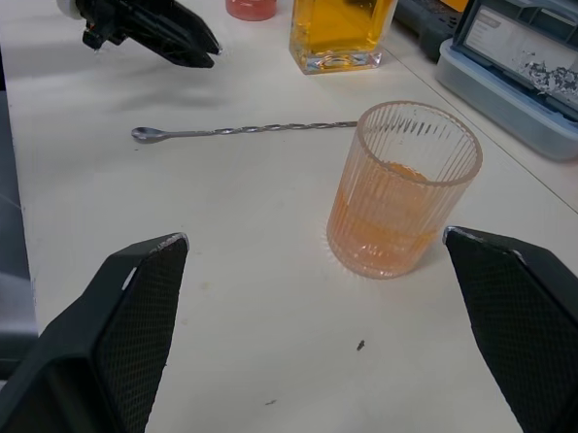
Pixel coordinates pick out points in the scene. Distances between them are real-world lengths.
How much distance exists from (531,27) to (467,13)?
0.067 meters

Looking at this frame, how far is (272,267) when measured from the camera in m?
0.251

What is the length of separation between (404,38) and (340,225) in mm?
338

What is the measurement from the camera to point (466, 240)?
0.094 m

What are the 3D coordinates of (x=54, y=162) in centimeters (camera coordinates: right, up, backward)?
(-17.4, 4.0, -27.8)

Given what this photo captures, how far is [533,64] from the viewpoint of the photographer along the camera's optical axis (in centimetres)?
34.3

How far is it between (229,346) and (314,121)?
0.217 m

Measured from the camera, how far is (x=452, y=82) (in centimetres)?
39.2

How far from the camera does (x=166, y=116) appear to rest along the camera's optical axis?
326 millimetres

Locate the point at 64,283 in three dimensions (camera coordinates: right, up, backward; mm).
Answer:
(-133, -40, -222)

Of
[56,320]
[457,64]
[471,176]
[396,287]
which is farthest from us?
[457,64]

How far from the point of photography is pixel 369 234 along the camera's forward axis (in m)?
0.222

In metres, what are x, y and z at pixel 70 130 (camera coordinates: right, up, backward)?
(-0.176, 0.069, -0.301)

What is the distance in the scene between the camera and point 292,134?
0.334m

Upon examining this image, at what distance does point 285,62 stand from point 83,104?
0.204 m

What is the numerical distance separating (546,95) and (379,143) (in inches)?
8.44

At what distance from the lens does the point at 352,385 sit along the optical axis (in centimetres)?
20.9

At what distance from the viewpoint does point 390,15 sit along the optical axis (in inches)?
14.78

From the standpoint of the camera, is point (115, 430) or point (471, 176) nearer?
point (115, 430)

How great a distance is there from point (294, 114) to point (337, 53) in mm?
93

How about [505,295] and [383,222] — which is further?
[383,222]

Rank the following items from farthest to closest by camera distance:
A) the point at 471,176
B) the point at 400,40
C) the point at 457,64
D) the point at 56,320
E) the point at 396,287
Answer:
the point at 400,40 → the point at 457,64 → the point at 396,287 → the point at 471,176 → the point at 56,320

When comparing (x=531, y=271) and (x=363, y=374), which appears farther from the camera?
(x=363, y=374)
